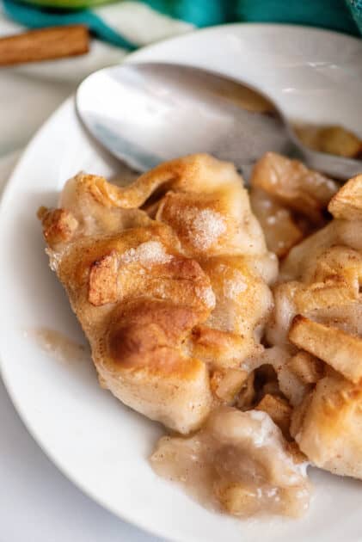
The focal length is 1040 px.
Measured from the camera, the spoon handle near [330, 163] is 35.4 cm away.
The distance from the spoon handle near [330, 163] to the spot at pixel [305, 199] is 1.6 cm.
The baked pastry near [165, 284] lies at a distance from the spot at pixel [293, 21] of about 11.8 cm.
In camera coordinates, the spot at pixel [104, 292] has a depth of 30.3 cm.
The distance between the camera and the baked pastry near [165, 284] comes out to 30.7 cm.
Seen from the camera, the spot at pixel [217, 198] lies at a depth of 32.3 cm.
From where the picture was taken, the spot at pixel [293, 21] is about 36.7 cm away.
Seen from the camera, the spot at pixel [305, 199] lies at a depth of 34.8 cm.
